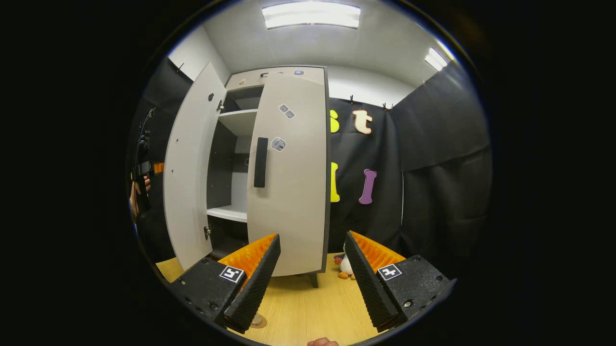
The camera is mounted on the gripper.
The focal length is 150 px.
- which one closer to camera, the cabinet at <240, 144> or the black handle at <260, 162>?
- Pretty sure it's the black handle.
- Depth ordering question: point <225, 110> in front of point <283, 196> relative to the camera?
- no
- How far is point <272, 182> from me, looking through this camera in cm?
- Somewhere near 36.4 cm.
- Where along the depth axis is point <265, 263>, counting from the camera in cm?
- That's 9.7 cm.
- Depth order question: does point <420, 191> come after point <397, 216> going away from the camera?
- no
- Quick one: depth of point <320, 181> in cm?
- Close to 41.2 cm.
